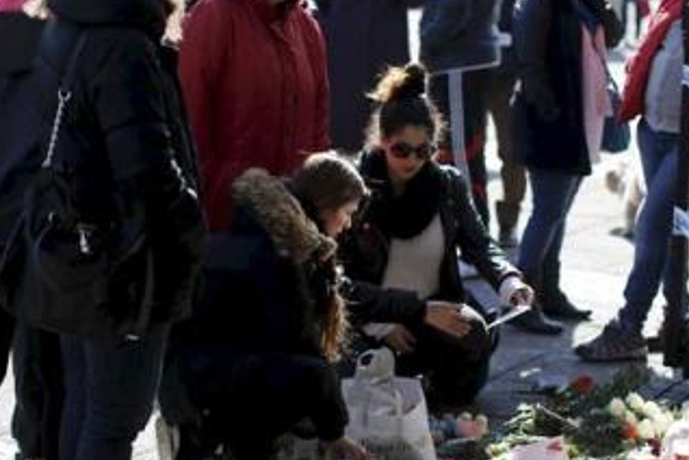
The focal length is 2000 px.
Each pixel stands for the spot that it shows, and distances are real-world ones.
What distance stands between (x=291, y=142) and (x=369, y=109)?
331 centimetres

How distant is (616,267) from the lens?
10.1 metres

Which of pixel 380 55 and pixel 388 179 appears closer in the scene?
pixel 388 179

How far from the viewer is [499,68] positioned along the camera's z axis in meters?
10.9

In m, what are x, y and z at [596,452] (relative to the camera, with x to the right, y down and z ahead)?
(0.81, 0.72, 6.44)

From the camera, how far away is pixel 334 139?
9.93m

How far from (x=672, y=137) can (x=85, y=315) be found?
3.93 m

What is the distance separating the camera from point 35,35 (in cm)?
533

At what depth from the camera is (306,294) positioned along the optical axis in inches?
235

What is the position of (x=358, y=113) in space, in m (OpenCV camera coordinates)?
(0.07, -0.57, 9.91)

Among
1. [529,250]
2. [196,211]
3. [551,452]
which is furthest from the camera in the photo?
[529,250]

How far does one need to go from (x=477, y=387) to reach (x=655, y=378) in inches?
34.4

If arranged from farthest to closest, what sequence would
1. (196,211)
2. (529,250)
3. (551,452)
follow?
(529,250)
(551,452)
(196,211)

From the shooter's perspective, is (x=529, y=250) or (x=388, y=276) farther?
(x=529, y=250)

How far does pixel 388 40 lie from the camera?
9.97 m

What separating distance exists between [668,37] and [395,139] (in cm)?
163

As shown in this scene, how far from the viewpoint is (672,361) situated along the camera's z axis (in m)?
7.51

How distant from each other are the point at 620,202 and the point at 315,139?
5.28 m

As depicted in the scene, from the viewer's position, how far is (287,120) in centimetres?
664

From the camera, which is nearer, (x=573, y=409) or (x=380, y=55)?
(x=573, y=409)

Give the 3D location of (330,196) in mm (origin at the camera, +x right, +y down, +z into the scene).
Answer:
(-43, -102, 6090)

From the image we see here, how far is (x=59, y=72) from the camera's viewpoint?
4.77m

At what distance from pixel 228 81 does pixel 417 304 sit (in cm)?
96
